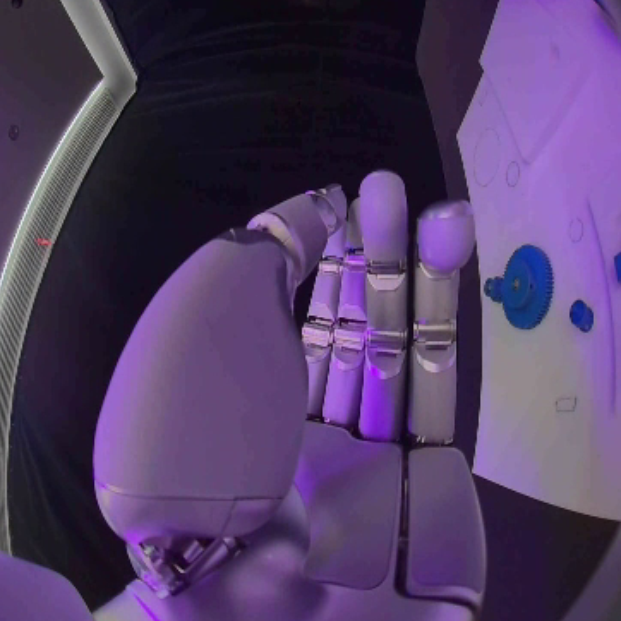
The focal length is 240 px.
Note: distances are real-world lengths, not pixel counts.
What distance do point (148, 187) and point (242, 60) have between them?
79.8 cm

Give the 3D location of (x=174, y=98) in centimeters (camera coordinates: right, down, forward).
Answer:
(-74.5, -95.4, 91.6)

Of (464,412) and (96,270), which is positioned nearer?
(464,412)

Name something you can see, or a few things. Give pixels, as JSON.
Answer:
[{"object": "blue gear", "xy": [522, 285]}]

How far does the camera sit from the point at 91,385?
0.547 m

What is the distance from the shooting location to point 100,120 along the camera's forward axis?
2.745ft

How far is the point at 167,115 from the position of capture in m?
0.878

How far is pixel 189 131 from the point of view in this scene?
2.702 ft

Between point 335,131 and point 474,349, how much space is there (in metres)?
0.779

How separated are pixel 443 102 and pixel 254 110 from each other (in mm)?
783

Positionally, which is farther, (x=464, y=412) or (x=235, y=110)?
(x=235, y=110)

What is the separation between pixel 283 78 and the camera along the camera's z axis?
866 mm

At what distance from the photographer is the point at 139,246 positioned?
2.226ft

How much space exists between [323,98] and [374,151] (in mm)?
323

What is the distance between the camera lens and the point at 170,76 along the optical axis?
39.06 inches

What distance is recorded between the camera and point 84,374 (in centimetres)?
55.6

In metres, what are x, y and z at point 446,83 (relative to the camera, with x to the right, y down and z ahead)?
(0.287, -0.347, 0.327)

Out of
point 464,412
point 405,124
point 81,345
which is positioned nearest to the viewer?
point 464,412
